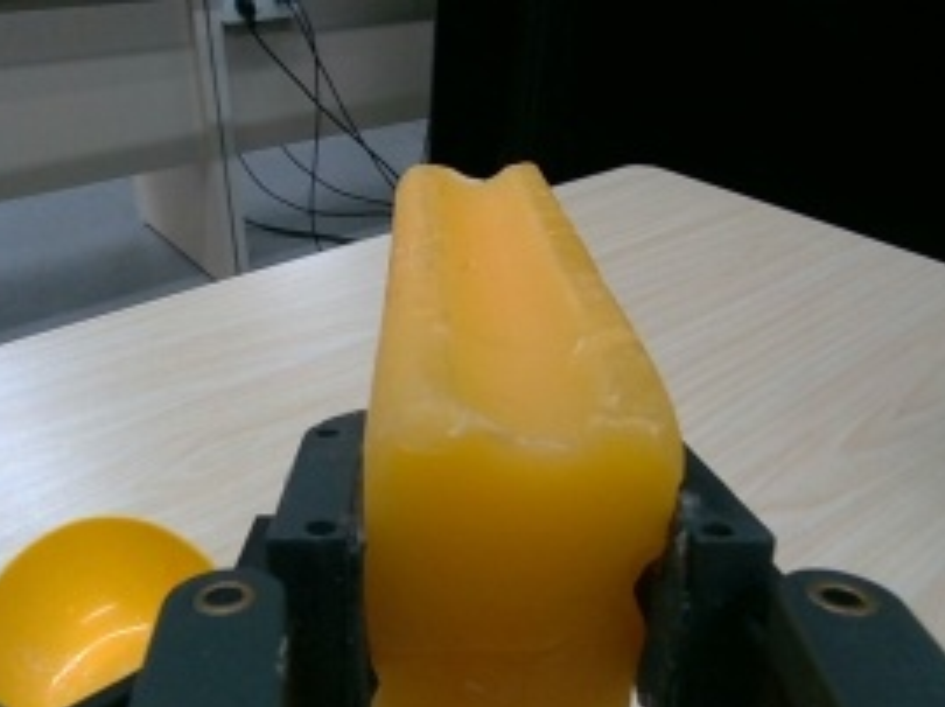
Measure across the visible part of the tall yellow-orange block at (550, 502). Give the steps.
Physical span ≈ 3.0 cm
Endpoints: (365, 502), (673, 502)
Span in pixels = 673 − 365 = 308 px
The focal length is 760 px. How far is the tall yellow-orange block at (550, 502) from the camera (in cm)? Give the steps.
Distance from the camera = focal length × physical span ÷ span in pixels = 760 × 3.0 ÷ 308 = 7.4 cm
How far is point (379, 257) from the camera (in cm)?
54.0
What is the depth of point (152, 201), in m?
1.954
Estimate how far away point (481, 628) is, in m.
0.078
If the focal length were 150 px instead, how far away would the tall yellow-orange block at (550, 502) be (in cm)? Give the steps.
Distance from the camera = focal length × physical span ÷ span in pixels = 150 × 3.0 ÷ 308 = 1.5 cm
